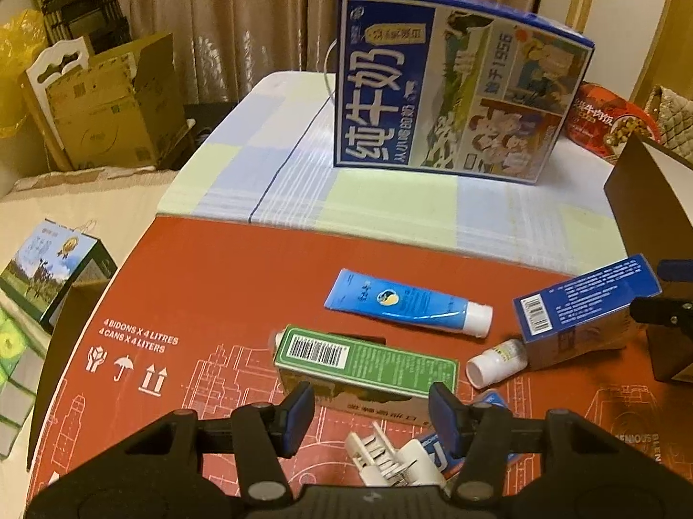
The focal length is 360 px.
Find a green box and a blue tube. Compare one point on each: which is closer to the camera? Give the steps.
Green box: pixel (368, 365), depth ≈ 21.7 cm
Blue tube: pixel (406, 308), depth ≈ 29.8 cm
Comparison: 21.7 < 29.8
Answer: green box
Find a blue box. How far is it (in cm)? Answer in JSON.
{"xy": [587, 305], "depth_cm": 22.6}
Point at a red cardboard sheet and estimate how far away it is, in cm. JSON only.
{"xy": [201, 296], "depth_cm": 30.0}
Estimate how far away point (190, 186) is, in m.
0.384
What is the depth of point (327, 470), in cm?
22.7
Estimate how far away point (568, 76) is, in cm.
29.4
